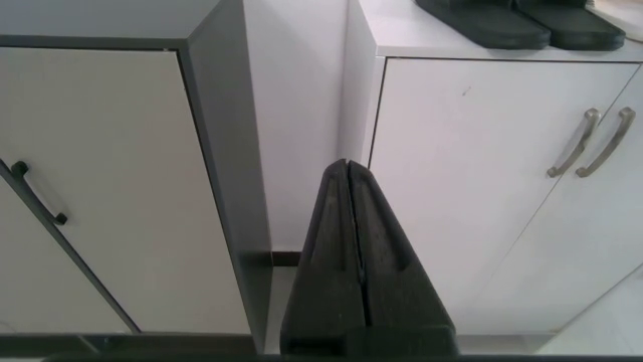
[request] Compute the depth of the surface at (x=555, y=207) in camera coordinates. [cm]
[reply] 44.9cm
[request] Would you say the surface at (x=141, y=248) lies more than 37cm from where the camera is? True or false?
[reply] true
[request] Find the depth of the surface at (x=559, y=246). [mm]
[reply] 509mm
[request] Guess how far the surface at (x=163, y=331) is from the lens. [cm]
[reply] 69.2cm
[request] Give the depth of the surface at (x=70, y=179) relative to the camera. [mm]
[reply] 407mm
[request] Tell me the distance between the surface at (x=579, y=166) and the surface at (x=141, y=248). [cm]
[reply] 61.2cm
